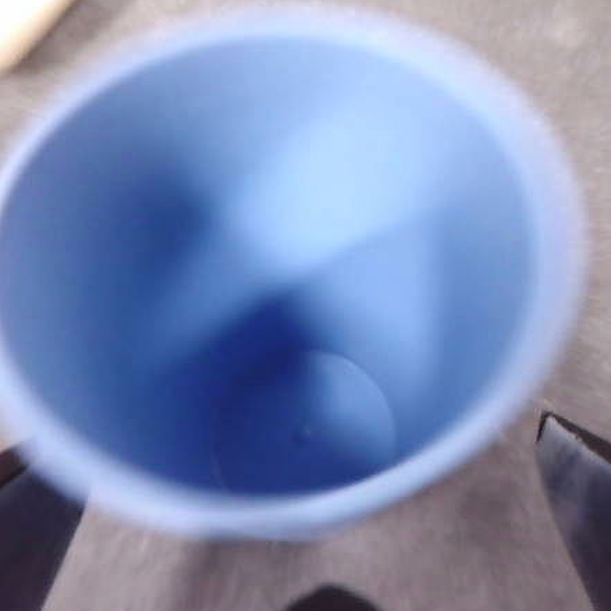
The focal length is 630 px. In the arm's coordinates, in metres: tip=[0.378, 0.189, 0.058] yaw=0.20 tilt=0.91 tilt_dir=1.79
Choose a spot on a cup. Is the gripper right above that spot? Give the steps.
Cup: pixel (274, 273)
Where the gripper would land: (321, 469)
Offset right in the picture ≈ -0.010 m
Offset up in the picture ≈ 0.030 m
Picture right, in the arm's axes = (cos(yaw), sin(yaw)) = (cos(0.20), sin(0.20)) = (0.980, 0.199)
Picture up, in the arm's axes = (-sin(yaw), cos(yaw)) = (-0.199, 0.980)
Move = offset right × picture right + offset up × picture up = -0.010 × (0.980, 0.199) + 0.030 × (-0.199, 0.980) = (-0.016, 0.027) m
New position = tip + move = (0.378, 0.189) + (-0.016, 0.027) = (0.362, 0.216) m
Length of the move = √((-0.016)² + 0.027²) = 0.031 m
Lined up (within 0.02 m)? 0.031 ≥ 0.02, so no
